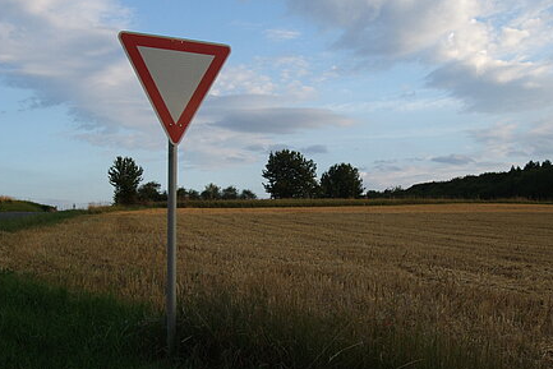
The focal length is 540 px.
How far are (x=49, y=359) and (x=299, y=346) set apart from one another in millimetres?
2165

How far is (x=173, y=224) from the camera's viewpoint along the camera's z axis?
5003 mm

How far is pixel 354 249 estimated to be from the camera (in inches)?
663

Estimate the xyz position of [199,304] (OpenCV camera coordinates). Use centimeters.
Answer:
(-75, 117, 528)

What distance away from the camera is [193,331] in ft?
16.5

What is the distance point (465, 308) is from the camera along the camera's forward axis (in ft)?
26.2

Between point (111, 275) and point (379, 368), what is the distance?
22.6 ft

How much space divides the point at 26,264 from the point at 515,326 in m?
9.57

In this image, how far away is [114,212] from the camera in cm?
5420

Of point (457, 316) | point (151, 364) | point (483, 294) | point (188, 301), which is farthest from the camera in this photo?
point (483, 294)

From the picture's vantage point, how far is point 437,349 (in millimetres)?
4138

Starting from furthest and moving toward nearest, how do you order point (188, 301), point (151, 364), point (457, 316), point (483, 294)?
1. point (483, 294)
2. point (457, 316)
3. point (188, 301)
4. point (151, 364)

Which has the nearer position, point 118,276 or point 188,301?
point 188,301

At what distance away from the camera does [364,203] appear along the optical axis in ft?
245

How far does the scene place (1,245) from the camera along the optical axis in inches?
600

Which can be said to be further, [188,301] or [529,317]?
[529,317]

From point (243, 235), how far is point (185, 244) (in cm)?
536

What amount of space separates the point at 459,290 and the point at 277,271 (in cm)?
366

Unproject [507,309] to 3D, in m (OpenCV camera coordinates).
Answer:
(3.43, 1.85, 7.91)

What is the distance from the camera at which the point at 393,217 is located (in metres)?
41.6

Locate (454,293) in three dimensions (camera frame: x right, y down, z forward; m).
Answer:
(3.10, 1.89, 9.31)

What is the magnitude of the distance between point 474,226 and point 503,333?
26951mm
